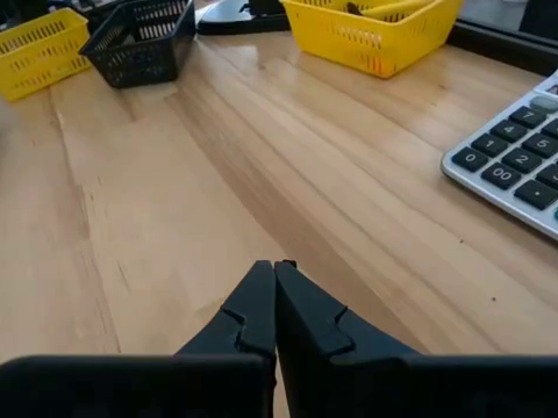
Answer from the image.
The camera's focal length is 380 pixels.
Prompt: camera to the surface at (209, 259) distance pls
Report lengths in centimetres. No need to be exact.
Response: approx. 24 centimetres

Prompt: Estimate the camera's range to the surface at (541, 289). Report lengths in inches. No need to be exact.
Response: approx. 8 inches

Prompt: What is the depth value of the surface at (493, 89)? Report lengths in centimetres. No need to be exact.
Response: approx. 34 centimetres

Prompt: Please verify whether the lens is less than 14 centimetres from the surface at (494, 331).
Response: nope

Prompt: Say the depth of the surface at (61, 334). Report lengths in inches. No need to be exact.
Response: approx. 8 inches

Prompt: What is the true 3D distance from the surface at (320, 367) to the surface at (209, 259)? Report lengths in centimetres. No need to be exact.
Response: approx. 19 centimetres

